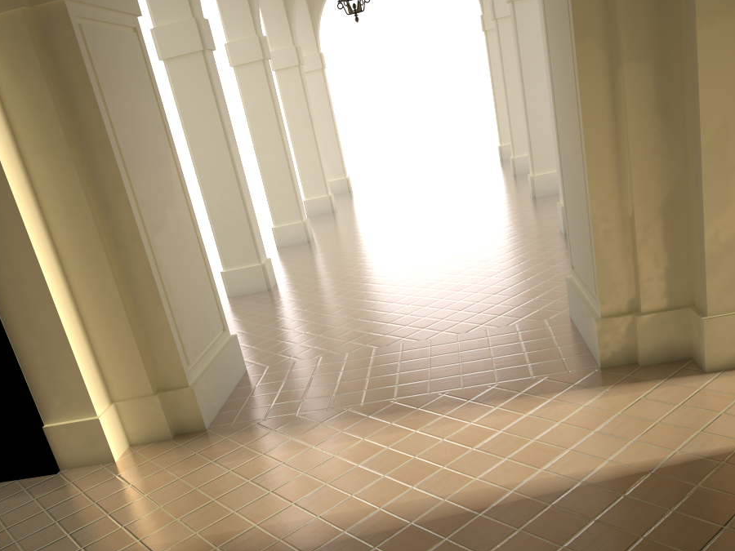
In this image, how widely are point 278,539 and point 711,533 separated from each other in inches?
99.3

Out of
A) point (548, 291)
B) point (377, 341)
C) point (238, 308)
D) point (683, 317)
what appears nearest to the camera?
point (683, 317)

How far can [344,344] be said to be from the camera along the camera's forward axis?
7990mm

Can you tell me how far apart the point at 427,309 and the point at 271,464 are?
12.0 ft

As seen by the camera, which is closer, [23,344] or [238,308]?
[23,344]

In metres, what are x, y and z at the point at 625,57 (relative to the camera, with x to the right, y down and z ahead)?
(1.82, -1.52, 5.30)

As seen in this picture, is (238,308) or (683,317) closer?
(683,317)

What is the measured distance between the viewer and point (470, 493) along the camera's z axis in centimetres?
443

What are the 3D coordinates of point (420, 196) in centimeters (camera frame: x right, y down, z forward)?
(133, -194, 1827)

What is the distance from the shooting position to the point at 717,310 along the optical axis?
5.36 meters

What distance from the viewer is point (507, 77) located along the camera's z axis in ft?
58.4

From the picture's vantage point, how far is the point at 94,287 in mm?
6087

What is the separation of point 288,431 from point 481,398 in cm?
165

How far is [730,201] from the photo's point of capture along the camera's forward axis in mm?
5171

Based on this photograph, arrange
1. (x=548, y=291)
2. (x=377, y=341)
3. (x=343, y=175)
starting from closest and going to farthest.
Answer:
(x=377, y=341) → (x=548, y=291) → (x=343, y=175)

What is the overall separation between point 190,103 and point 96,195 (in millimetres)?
5296

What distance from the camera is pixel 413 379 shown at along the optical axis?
654 cm

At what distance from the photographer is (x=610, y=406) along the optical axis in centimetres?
520

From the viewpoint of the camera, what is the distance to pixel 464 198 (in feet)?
53.8

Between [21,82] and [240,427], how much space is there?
3220 mm

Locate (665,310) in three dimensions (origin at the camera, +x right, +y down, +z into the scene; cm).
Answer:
(237, 28, 569)

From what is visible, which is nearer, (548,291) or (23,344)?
(23,344)

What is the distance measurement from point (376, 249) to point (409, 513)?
8747 mm
